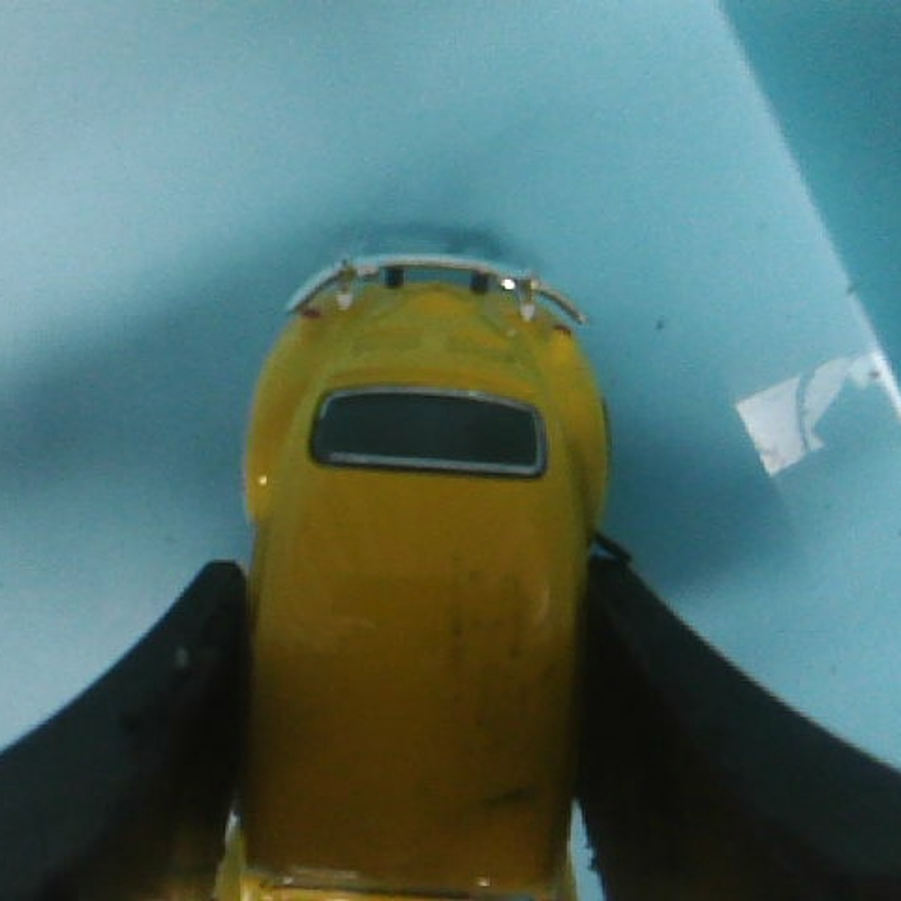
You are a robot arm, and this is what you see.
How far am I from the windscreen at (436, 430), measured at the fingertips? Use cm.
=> The gap is 3.3 centimetres.
